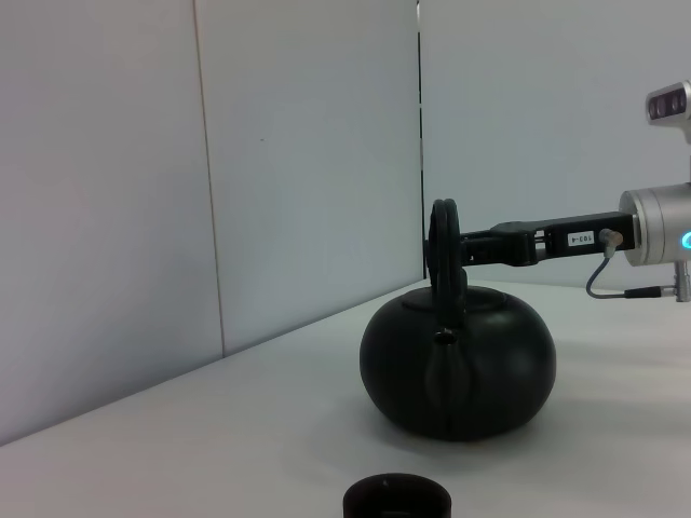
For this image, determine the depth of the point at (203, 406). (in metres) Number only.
0.531
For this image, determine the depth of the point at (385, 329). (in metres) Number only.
0.464
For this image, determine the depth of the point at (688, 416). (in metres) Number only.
0.457
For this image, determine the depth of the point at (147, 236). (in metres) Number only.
0.581
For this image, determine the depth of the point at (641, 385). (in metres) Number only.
0.520
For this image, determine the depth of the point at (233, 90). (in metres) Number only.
0.648
